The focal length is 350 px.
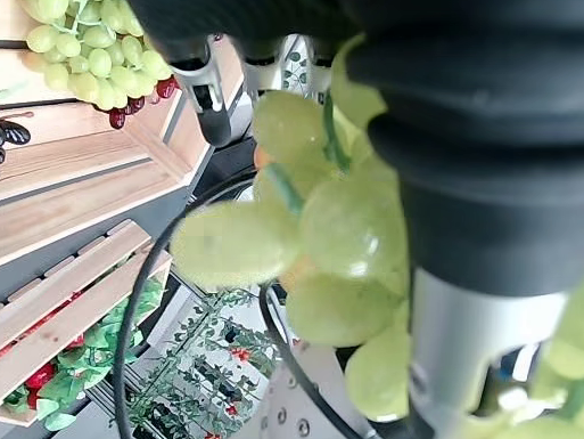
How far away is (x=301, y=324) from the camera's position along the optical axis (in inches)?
4.44

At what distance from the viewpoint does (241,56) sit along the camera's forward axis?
0.465ft

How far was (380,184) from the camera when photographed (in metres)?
0.088

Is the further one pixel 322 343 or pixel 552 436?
pixel 322 343

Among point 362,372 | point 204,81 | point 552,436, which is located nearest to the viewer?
point 552,436

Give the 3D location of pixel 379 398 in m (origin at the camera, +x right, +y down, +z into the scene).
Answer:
(0.026, 0.053, 0.100)

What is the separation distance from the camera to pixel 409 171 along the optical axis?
0.190 feet

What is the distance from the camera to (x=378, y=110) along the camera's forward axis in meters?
0.098

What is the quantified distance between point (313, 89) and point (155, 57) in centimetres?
24.4

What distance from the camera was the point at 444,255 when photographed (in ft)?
0.198

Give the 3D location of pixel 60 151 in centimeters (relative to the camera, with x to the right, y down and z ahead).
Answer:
(-24.5, -7.1, 39.6)

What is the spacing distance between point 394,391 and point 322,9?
0.096 meters

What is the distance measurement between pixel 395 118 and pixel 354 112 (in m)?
0.042

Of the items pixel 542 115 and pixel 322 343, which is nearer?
pixel 542 115

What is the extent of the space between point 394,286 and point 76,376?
742 mm

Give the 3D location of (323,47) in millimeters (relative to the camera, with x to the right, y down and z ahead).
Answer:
(11, -56, 123)

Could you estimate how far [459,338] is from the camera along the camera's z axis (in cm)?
6.5

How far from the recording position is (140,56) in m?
0.340

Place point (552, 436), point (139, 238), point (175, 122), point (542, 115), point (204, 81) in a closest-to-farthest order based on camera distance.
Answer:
point (542, 115) < point (552, 436) < point (204, 81) < point (175, 122) < point (139, 238)

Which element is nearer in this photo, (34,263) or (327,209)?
(327,209)

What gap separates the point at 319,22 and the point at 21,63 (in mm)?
336

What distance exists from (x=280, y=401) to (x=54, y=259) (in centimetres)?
58.7

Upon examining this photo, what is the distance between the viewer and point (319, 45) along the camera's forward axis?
123mm
